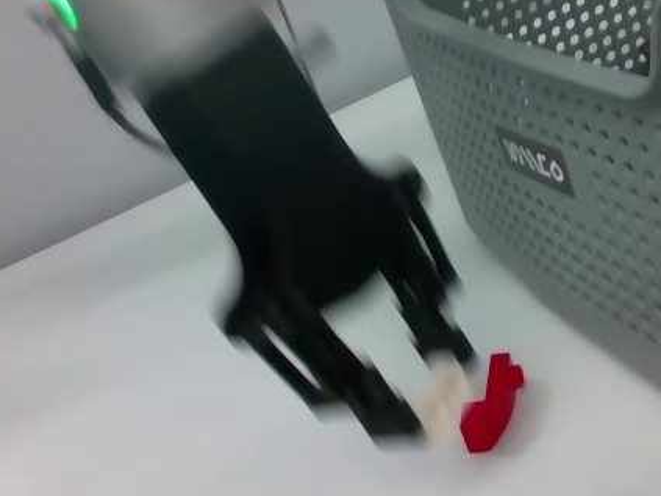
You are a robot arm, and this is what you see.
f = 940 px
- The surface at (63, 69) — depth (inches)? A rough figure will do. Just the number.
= 30
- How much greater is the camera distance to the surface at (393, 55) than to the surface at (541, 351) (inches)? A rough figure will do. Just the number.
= 15
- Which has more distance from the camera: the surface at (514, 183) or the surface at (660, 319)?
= surface at (514, 183)
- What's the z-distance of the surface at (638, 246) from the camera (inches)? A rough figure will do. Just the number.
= 14
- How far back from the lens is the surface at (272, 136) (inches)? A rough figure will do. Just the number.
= 12
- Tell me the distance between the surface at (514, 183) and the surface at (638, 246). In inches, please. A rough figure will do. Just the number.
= 4
